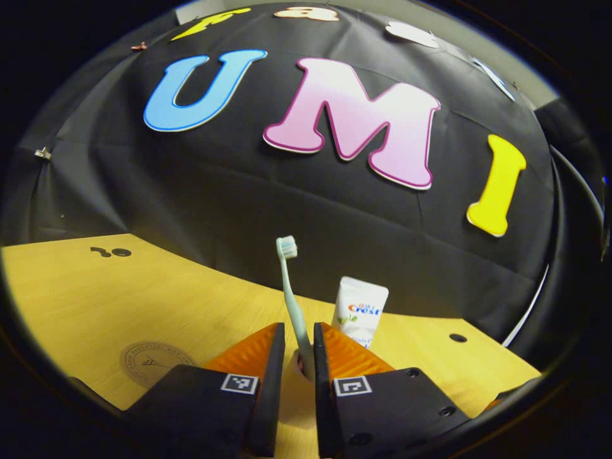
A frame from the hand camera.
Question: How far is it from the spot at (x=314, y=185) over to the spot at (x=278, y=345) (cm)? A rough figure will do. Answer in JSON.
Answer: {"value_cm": 33}

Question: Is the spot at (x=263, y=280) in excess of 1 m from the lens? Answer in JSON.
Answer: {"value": false}

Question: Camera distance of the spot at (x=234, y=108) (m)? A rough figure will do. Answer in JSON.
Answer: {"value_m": 0.34}

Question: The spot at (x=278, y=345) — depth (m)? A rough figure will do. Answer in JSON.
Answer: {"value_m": 0.10}

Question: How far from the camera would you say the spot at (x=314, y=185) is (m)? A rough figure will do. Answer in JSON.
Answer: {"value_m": 0.39}

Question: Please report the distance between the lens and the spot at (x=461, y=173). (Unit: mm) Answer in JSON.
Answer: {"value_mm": 342}

